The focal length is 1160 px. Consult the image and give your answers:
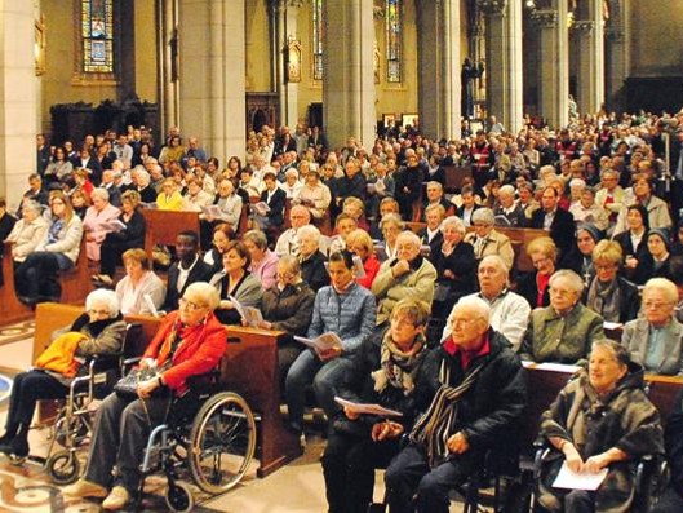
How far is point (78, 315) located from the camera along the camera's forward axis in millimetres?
7866

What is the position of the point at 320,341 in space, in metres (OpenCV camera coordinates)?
(-0.13, 0.53, 7.27)

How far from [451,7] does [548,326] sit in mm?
23501

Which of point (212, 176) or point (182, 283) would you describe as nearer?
point (182, 283)

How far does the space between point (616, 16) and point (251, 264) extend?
3936cm

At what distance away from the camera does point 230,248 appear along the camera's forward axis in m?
8.39

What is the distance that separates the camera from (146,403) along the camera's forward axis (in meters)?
6.61

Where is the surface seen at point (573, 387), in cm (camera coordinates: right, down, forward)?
(111, 63, 557)

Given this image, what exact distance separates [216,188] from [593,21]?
3050cm

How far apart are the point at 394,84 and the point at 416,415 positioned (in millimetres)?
34796

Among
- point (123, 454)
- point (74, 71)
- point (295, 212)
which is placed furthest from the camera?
point (74, 71)

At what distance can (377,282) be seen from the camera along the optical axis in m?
8.30

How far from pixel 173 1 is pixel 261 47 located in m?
4.96

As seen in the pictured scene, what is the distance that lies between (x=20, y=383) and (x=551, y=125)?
32069mm

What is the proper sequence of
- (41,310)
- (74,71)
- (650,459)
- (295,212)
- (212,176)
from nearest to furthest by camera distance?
(650,459) → (41,310) → (295,212) → (212,176) → (74,71)

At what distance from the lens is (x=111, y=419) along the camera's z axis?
6.67 meters

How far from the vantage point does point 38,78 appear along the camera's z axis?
24.7m

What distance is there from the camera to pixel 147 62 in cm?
2736

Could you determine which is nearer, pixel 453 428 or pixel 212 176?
pixel 453 428

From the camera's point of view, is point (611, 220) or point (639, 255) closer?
point (639, 255)

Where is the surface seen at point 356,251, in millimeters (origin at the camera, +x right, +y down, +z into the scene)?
(117, -39, 8767)

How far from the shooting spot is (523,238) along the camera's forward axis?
36.6 ft

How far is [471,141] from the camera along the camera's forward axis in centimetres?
2361
